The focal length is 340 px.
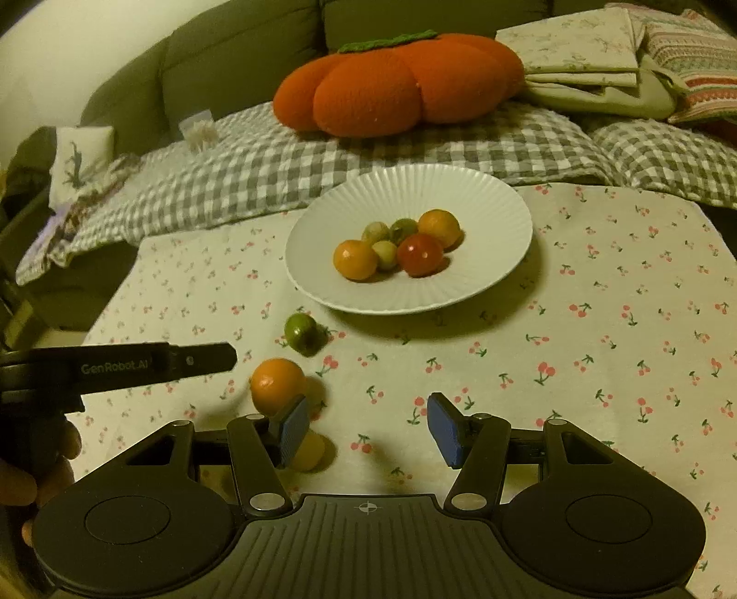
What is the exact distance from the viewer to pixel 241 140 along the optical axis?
488 millimetres

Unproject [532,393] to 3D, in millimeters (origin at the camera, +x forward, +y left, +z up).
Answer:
(194, -101, -47)

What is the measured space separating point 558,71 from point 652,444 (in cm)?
52.1

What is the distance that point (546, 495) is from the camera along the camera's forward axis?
0.054 metres

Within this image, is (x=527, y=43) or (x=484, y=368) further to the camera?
(x=527, y=43)

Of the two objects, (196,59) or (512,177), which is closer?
(512,177)

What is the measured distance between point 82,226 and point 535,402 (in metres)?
0.942

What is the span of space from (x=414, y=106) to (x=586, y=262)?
238 millimetres

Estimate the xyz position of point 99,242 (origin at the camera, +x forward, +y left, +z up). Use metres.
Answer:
(0.515, 0.531, 0.149)

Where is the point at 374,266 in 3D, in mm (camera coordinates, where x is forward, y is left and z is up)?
(264, -4, 40)

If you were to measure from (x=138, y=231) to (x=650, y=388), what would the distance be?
68.0 cm

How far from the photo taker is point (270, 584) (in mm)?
37

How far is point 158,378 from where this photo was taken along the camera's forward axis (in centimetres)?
12.1

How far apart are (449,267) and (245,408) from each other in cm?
19.1

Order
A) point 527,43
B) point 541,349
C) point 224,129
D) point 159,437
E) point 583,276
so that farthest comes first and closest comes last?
1. point 224,129
2. point 527,43
3. point 583,276
4. point 541,349
5. point 159,437

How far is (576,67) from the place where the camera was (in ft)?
1.124

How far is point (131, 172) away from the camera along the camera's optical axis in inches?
29.63

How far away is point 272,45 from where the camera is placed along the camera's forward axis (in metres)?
0.668

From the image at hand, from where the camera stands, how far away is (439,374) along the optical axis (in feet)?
0.723

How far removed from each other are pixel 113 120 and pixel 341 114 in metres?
1.108

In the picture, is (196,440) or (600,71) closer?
(196,440)

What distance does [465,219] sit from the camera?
0.300 meters

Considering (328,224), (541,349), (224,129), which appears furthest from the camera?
(224,129)
